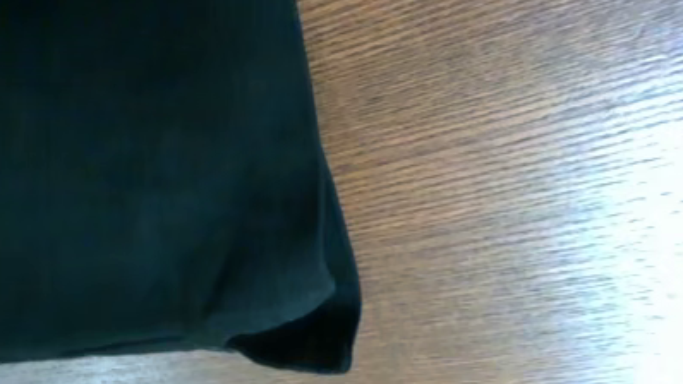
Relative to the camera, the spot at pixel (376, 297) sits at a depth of 0.189 m.
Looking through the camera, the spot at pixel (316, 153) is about 0.168 m away.
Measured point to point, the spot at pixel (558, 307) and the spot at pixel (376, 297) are 0.058 m apart.
